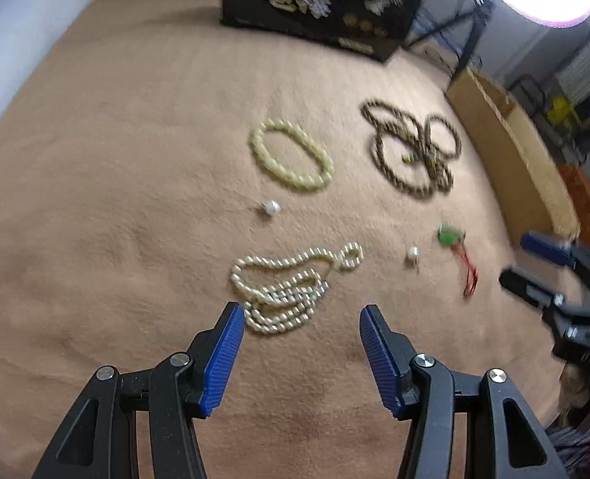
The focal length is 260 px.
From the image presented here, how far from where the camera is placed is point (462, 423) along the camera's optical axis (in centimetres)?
14.7

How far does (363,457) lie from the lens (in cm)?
12.5

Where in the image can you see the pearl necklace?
(287, 285)

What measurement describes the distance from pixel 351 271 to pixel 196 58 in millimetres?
244

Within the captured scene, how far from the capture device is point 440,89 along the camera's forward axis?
0.317 metres

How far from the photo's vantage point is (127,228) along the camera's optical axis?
0.137 m

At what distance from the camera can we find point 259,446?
11.6cm

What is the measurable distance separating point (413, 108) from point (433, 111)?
0.042m

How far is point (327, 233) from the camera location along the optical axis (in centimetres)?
17.1

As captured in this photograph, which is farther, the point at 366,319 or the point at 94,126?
the point at 94,126

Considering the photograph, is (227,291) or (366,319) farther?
(227,291)

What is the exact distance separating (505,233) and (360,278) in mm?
215

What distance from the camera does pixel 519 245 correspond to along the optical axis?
0.721 ft

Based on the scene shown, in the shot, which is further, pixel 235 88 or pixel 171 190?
pixel 235 88

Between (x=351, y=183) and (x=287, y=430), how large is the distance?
0.569ft

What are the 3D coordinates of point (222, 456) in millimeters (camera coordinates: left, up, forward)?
(42, -124, 108)

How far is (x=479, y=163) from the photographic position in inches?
10.40

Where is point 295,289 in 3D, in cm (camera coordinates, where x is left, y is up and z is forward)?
(0.0, -2.9, 15.3)
